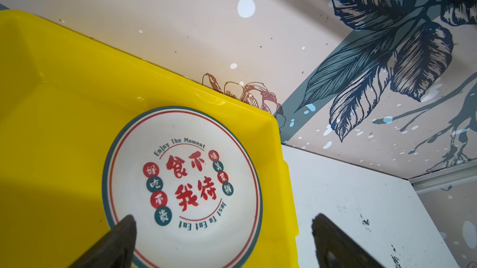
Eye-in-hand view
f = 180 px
1. how much do we shift the wrist sideways to center the fingers on the white teal-rimmed round plate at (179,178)
2.1 in to the left
2. What's the offset between my fingertips and the yellow plastic bin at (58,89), per axis of my own frame?
9.4 in to the left, 0.3 in up and 7.7 in forward
3. how far do the fingers have to go forward to get to the white teal-rimmed round plate
4.4 in
